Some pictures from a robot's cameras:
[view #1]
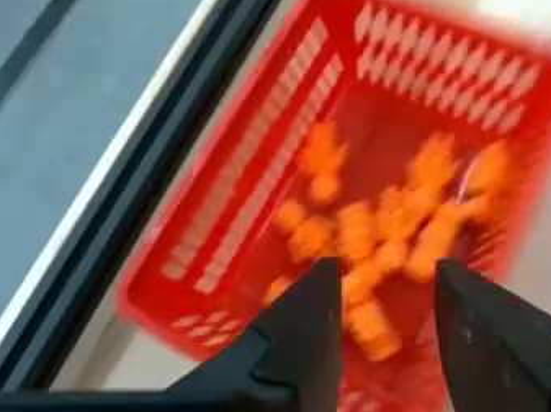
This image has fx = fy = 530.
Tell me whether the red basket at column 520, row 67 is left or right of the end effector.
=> right
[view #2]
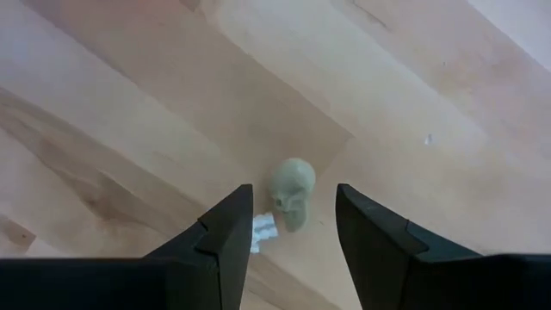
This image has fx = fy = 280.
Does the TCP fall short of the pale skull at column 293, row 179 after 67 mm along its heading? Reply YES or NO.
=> NO
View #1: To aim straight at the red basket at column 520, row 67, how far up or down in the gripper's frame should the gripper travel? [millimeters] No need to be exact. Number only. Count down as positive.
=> -31
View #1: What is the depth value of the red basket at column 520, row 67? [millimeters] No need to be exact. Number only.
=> 195
